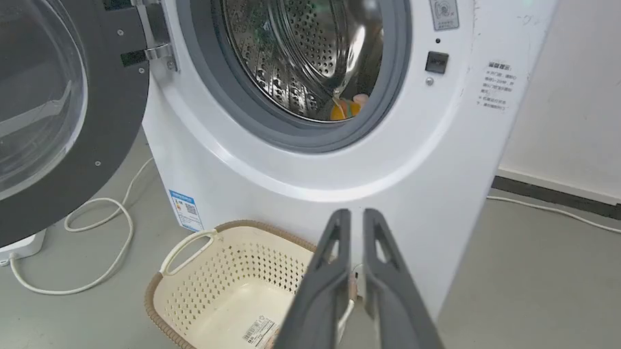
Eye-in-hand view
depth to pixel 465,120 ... 14.5 in
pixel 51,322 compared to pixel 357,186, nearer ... pixel 357,186
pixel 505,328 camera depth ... 23.5 in
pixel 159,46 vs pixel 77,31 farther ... pixel 159,46
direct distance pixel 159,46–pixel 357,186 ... 14.4 in
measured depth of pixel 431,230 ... 18.5 in
